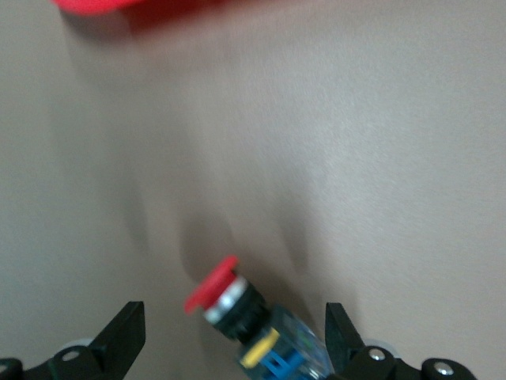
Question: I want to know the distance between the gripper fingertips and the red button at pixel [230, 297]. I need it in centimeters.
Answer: approximately 2.4 cm

